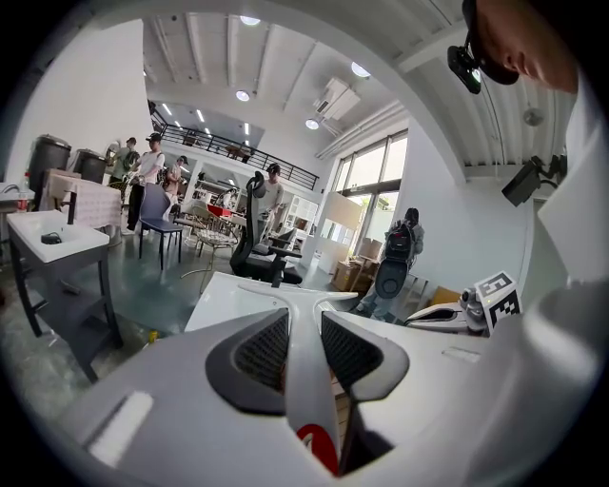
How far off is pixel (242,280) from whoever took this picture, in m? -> Along the camera's viewing axis, pixel (242,280) is 0.69 m out.
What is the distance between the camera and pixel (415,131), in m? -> Pixel (415,131) lies at roughly 2.37 m from the camera.
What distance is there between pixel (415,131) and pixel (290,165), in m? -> The actual distance between pixel (415,131) and pixel (290,165) is close to 5.16 m.
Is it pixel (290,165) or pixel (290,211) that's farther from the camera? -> Between pixel (290,165) and pixel (290,211), the one lying at greater depth is pixel (290,165).
